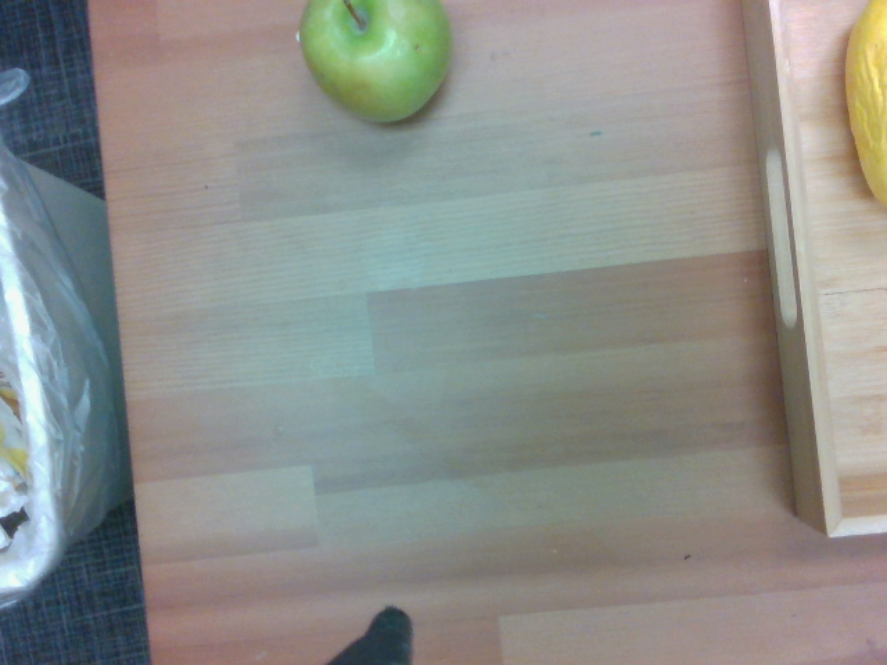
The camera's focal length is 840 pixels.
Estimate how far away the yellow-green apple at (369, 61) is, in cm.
41.7
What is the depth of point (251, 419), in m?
0.45
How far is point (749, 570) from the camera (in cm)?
43.5
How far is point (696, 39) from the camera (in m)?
0.45
